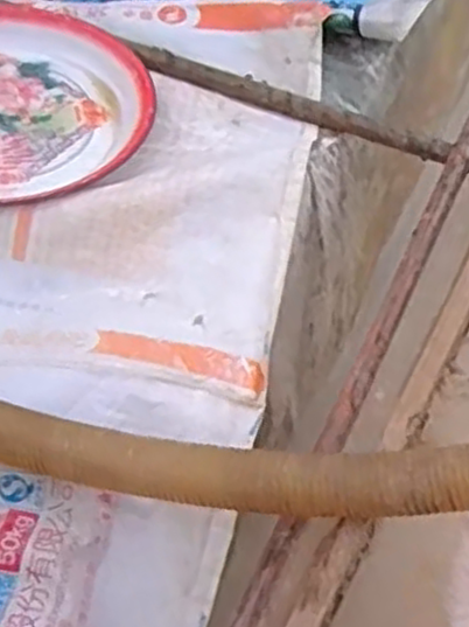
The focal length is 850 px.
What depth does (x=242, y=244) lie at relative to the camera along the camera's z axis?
0.966 metres

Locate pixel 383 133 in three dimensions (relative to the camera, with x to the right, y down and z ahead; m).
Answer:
(0.190, -0.229, 1.078)

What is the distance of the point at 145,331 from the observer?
0.914 m

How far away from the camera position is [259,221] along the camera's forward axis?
97.5 cm

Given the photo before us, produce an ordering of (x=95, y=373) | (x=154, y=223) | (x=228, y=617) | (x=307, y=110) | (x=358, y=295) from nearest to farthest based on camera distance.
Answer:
(x=228, y=617), (x=95, y=373), (x=154, y=223), (x=307, y=110), (x=358, y=295)

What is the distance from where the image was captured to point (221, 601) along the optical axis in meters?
0.752

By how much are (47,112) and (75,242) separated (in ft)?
0.751

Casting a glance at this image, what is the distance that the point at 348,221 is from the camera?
118.6 centimetres

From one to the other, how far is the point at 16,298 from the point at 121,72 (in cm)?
37.3

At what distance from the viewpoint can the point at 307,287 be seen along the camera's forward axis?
1114 millimetres

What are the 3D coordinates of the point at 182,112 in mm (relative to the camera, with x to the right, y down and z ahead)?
(-65, -254, 1093)

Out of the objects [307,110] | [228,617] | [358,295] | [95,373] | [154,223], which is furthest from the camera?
[358,295]

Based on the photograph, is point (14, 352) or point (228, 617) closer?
point (228, 617)

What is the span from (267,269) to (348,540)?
360 millimetres

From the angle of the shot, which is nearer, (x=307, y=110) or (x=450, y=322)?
(x=450, y=322)

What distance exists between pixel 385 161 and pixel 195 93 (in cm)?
32.3

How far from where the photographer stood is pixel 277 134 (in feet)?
3.428

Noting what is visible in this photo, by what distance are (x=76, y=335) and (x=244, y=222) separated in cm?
23.0

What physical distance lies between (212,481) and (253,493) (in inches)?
1.48

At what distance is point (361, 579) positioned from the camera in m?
0.747

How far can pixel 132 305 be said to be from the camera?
93.6cm

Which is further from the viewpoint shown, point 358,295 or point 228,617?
point 358,295

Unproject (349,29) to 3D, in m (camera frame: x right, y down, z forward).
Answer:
(0.155, -0.379, 1.139)
